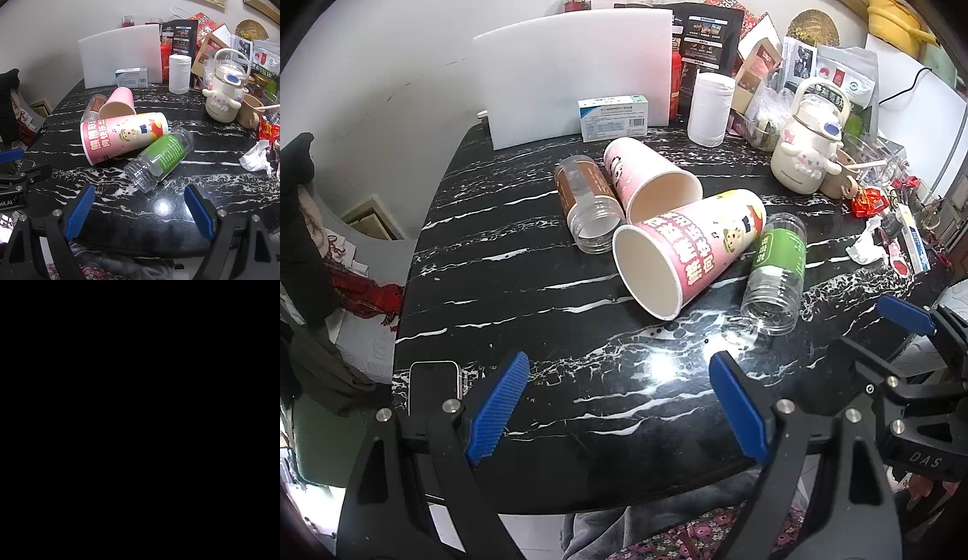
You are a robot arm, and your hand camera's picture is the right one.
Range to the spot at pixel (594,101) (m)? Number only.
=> 0.386
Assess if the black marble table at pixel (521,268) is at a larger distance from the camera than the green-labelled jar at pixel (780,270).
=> yep
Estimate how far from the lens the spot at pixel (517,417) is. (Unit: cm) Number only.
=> 19.9
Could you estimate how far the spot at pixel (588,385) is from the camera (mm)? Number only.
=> 217
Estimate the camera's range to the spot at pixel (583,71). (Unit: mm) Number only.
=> 360
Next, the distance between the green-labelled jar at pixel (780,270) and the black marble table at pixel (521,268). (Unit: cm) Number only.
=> 27.0
